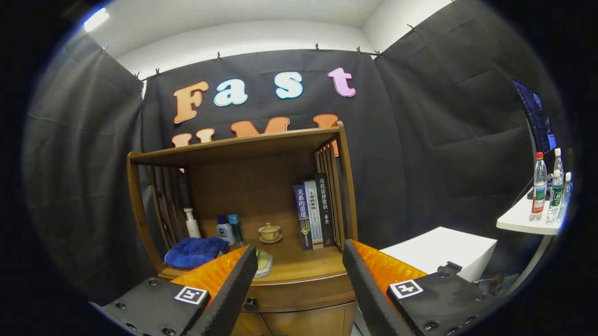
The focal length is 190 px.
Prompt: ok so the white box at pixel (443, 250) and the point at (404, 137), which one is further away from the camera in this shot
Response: The point at (404, 137).

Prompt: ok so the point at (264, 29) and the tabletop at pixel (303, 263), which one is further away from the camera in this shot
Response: The point at (264, 29).

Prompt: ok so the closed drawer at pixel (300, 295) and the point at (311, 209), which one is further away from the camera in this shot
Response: The point at (311, 209).

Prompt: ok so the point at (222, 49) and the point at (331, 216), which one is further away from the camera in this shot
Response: The point at (222, 49).

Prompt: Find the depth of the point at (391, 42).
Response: Roughly 128 cm.

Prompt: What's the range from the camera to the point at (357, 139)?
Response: I'd say 125 cm.

